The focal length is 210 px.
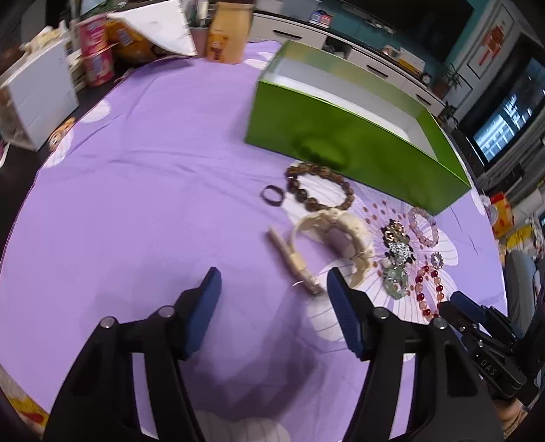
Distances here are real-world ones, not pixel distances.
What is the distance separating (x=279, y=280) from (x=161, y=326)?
0.321ft

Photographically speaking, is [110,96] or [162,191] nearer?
[162,191]

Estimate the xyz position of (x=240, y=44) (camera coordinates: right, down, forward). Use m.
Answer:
(-0.055, -0.304, 0.272)

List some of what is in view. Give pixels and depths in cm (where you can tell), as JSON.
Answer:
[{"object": "white box", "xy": [40, 92]}, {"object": "brown bead bracelet", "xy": [318, 187]}, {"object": "cream watch", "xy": [336, 235], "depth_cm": 15.8}, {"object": "open green box", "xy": [346, 141], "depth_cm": 18.0}, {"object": "yellow tin", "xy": [228, 33]}, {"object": "small dark ring", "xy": [272, 196]}]

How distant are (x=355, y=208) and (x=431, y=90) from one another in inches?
97.17

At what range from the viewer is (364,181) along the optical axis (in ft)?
0.720

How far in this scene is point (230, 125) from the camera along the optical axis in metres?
0.213

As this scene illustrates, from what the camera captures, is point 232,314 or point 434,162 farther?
point 434,162

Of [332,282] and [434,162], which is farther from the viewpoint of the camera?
[434,162]

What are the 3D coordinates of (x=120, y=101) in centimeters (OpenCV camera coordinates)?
(-20.1, -15.6, 19.5)

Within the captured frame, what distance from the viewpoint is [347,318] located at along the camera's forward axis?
0.276ft

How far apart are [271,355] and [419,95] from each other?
2353mm

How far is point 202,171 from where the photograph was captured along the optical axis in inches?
6.95

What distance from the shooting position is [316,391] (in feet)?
0.380

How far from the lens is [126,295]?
0.379 feet

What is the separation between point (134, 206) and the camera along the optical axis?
0.476 feet

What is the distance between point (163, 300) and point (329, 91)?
1.239 ft

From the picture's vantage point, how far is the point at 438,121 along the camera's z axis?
170.6 cm
